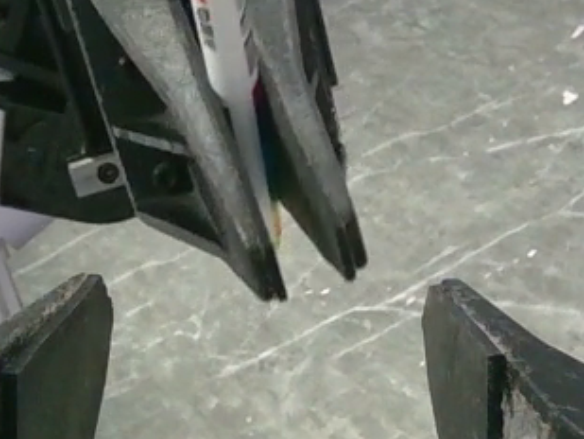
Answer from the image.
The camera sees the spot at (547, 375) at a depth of 0.094 m.
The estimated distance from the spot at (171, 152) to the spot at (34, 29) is 0.119 m.
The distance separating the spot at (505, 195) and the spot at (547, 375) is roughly 0.476 m.
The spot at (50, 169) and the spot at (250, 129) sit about 0.179 m from each other.
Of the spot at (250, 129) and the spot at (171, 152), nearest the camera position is the spot at (250, 129).
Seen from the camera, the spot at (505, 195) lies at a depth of 0.554 m.
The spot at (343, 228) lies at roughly 0.153 m from the camera.
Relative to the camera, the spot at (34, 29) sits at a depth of 0.286 m.
